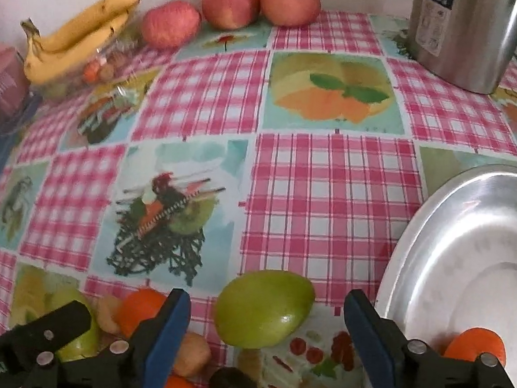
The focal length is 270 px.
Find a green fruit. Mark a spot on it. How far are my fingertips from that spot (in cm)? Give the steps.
Where the fingertips would meet: at (267, 298), depth ≈ 12.9 cm
Green fruit: at (260, 307), depth ≈ 12.2 cm
Ahead = object depth - fingertip depth = 12.2 - 12.9 = -0.7 cm
Right of the fingertips ≈ -0.3 cm
Down from the fingertips ≈ 0.2 cm
Distance = √(ahead² + right² + down²) = √((-0.7)² + (-0.3)² + 0.2²) = 0.8 cm
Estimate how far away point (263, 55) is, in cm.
24.4
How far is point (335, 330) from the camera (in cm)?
14.2
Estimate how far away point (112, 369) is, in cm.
6.1
